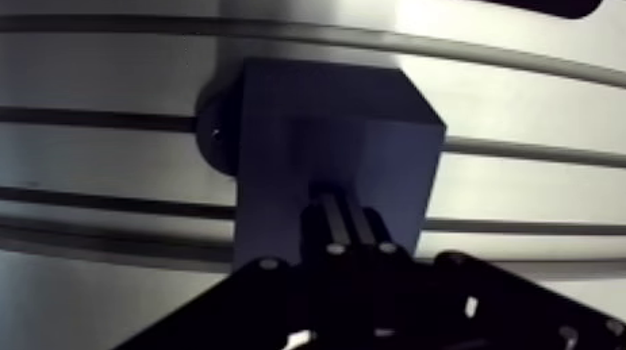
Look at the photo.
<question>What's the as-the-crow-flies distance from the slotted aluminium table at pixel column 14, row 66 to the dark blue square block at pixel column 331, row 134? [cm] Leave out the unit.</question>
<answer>16.6</answer>
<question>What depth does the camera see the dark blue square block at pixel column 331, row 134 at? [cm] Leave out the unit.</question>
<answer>18.4</answer>
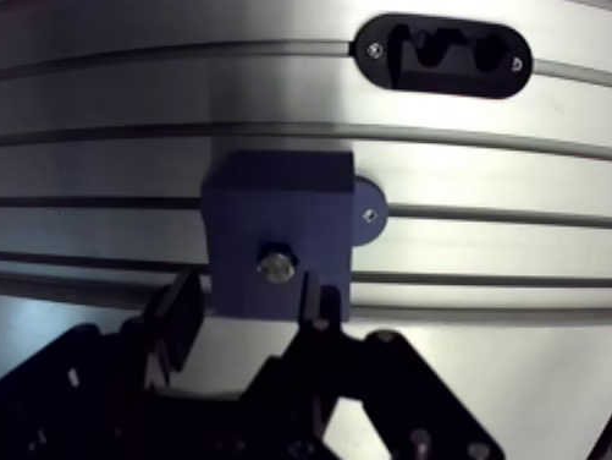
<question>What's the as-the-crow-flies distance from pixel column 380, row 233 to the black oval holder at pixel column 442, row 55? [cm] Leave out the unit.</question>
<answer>11.6</answer>
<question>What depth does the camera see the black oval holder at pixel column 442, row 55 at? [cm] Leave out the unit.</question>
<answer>22.1</answer>
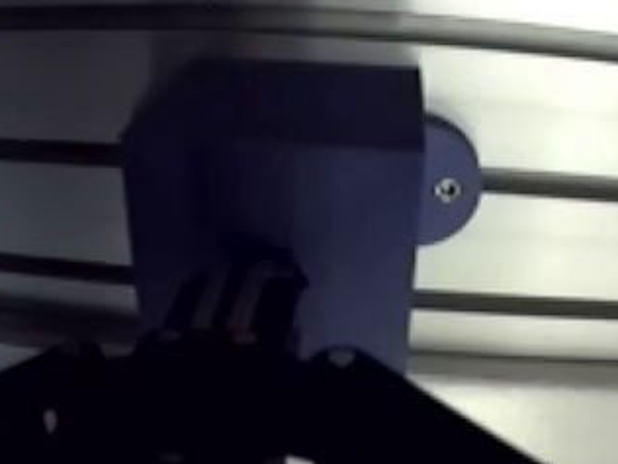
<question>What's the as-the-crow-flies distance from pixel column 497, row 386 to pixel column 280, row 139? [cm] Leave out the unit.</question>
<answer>15.1</answer>
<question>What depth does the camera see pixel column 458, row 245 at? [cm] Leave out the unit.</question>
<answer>26.1</answer>
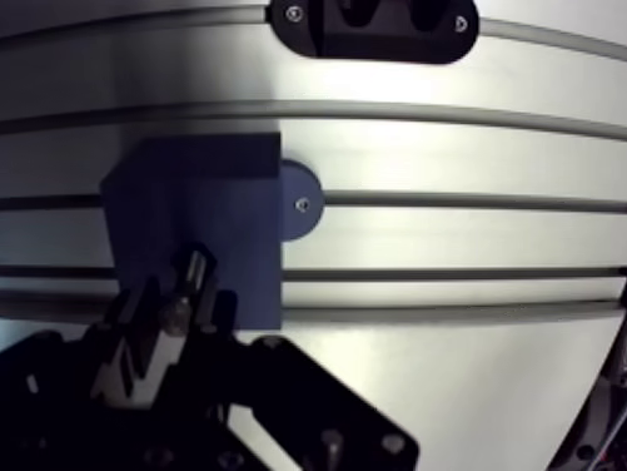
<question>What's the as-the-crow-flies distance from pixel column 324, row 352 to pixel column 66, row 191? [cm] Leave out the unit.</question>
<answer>18.9</answer>
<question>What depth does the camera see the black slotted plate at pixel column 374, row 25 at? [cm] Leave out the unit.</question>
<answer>19.1</answer>
